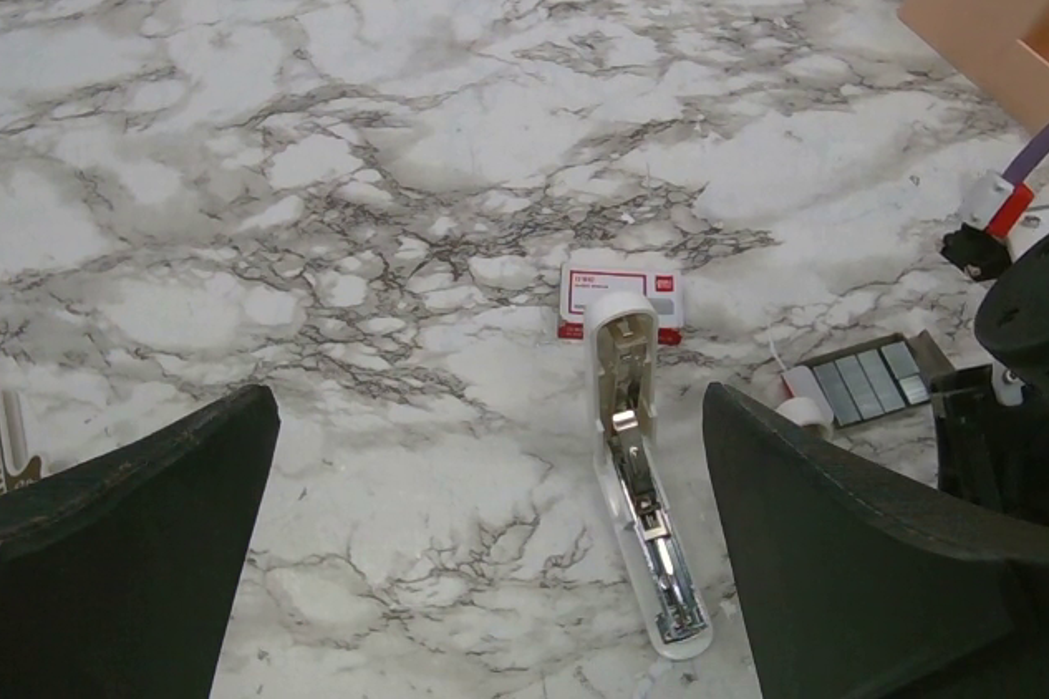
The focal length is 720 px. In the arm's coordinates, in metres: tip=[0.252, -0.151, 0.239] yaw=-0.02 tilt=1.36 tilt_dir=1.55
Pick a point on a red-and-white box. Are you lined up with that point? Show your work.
Red-and-white box: pixel (580, 277)
Where the gripper would land, going straight down: (499, 565)
Gap right in the picture ≈ 0.045 m
Gap up in the picture ≈ 0.150 m
Picture right, in the arm's axes = (cos(yaw), sin(yaw)) = (cos(-0.02), sin(-0.02)) = (1.000, -0.020)
Picture up, in the arm's axes = (-sin(yaw), cos(yaw)) = (0.020, 1.000)
Move = gap right × picture right + gap up × picture up = 0.045 × (1.000, -0.020) + 0.150 × (0.020, 1.000) = (0.048, 0.149) m
Target = tip + move = (0.252, -0.151) + (0.048, 0.149) = (0.300, -0.002) m
Distance to move = √(0.048² + 0.149²) = 0.157 m
Lined up (within 0.02 m)? 0.157 ≥ 0.02, so no
